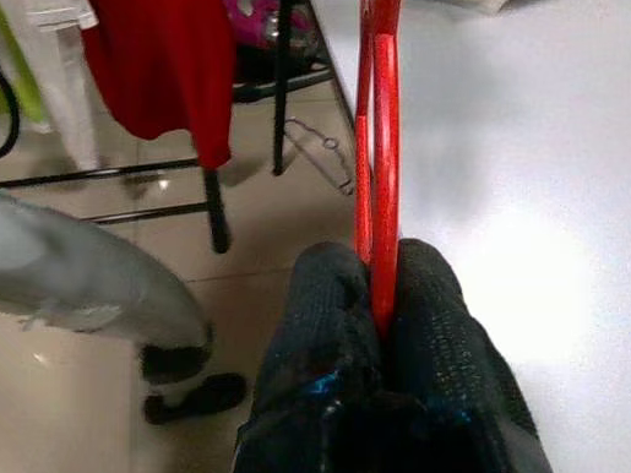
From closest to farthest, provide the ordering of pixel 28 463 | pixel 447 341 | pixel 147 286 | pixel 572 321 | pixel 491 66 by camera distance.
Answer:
pixel 447 341, pixel 572 321, pixel 491 66, pixel 147 286, pixel 28 463

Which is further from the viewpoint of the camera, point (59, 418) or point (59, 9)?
point (59, 418)

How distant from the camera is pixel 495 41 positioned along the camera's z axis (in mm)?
399

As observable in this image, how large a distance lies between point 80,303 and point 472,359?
1.422 ft

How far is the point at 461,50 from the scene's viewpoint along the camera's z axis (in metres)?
0.386

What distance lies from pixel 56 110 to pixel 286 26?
414 millimetres

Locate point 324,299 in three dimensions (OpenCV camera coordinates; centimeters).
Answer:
(0.1, 0.9, 6.9)

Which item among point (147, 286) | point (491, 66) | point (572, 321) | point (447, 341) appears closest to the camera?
point (447, 341)

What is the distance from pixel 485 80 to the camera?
368 mm

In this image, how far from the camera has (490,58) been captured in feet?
1.263

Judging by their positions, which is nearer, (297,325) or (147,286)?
(297,325)

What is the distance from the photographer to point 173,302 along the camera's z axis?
546mm

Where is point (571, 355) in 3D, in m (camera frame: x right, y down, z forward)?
(0.128, 0.060, 0.243)

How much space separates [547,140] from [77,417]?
2.913 ft

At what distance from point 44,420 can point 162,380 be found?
390mm

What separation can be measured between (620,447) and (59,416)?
0.916 m

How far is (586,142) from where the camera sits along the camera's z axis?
13.31 inches

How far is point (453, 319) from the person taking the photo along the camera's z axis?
0.218 feet

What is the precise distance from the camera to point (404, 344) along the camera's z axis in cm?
6.7

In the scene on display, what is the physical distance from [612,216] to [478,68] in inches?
5.98

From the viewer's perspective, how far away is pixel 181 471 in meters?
0.854

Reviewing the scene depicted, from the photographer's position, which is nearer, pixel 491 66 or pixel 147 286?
pixel 491 66

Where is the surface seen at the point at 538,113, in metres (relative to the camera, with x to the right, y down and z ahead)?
(0.162, -0.089, 0.352)
